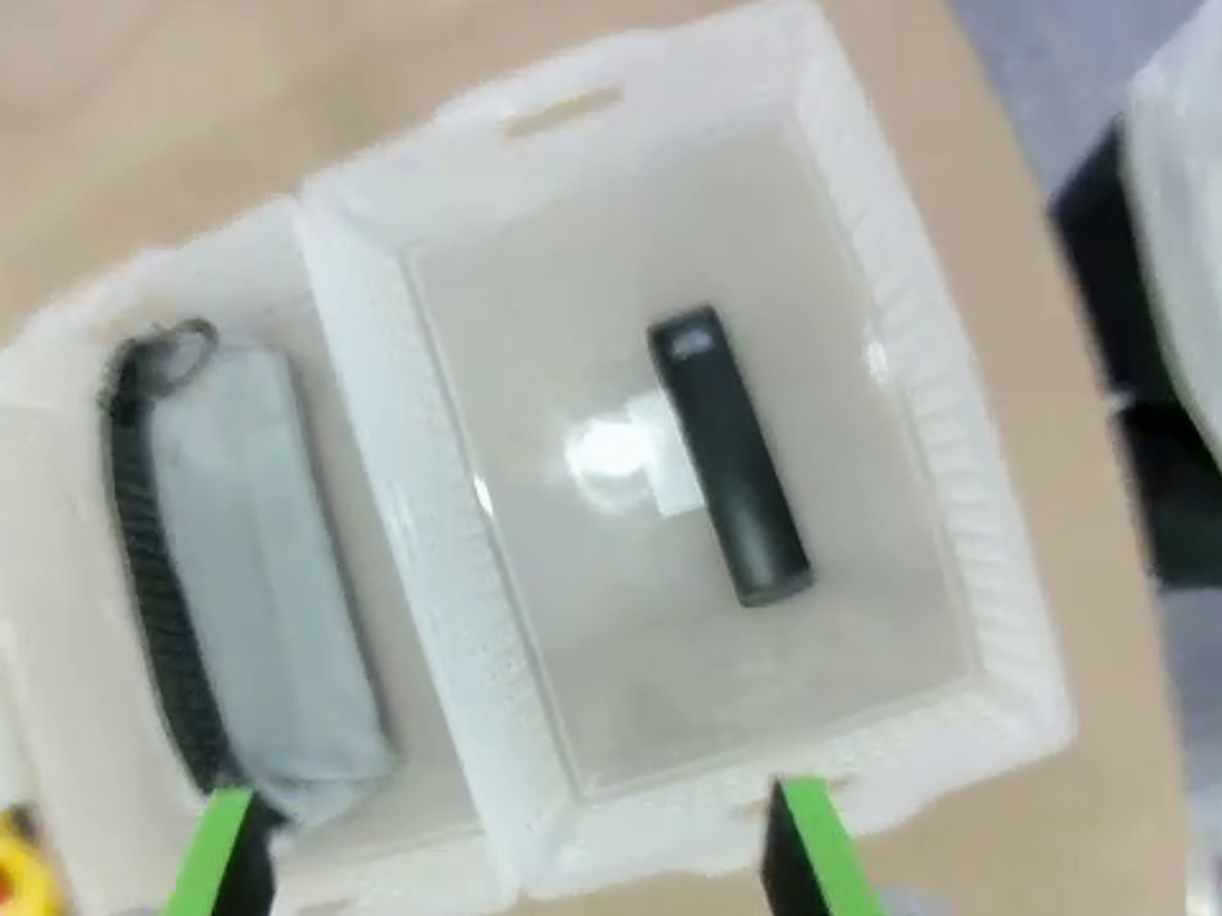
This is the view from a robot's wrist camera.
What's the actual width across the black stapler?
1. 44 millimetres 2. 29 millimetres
2
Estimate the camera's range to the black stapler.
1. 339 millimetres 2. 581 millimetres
1
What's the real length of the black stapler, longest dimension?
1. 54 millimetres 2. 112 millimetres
2
